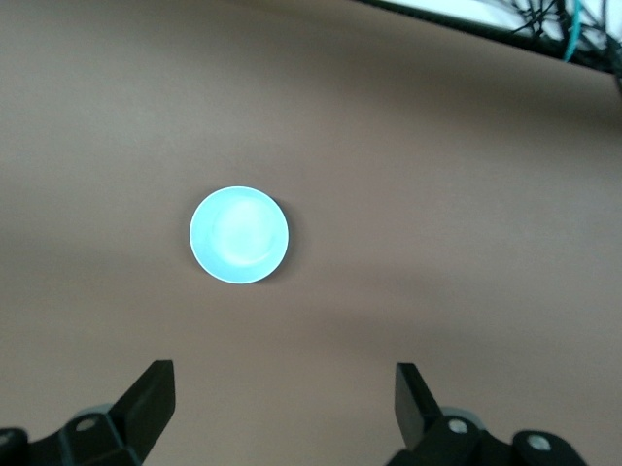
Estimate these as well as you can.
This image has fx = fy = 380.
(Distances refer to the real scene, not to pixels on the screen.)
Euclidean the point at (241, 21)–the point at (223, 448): 582 mm.
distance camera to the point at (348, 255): 509 mm.
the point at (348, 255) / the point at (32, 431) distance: 508 mm.
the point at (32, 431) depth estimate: 526 mm.
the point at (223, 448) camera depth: 535 mm.
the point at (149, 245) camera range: 501 mm.
